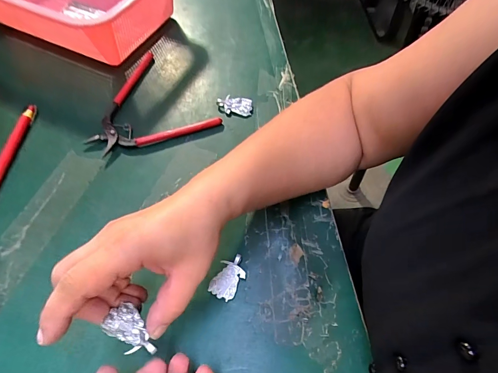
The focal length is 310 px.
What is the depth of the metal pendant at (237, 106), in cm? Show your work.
Edge pixels: (216, 104), (253, 108)
Real span parallel to the image plane ≈ 4.6 cm
Apparent span = √((253 − 216)² + (108 − 104)²) = 37 px
Depth = focal length × real span / apparent span = 310 × 4.6 / 37 = 38.5 cm
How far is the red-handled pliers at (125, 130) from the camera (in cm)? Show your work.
Edge pixels: (85, 144), (221, 119)
Real span parallel to the image plane ≈ 17.3 cm
Apparent span = √((221 − 85)² + (144 − 119)²) = 138 px
Depth = focal length × real span / apparent span = 310 × 17.3 / 138 = 38.9 cm
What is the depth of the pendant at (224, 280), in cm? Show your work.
Edge pixels: (240, 255), (216, 297)
Real span parallel to the image plane ≈ 4.6 cm
Apparent span = √((240 − 216)² + (297 − 255)²) = 48 px
Depth = focal length × real span / apparent span = 310 × 4.6 / 48 = 29.7 cm
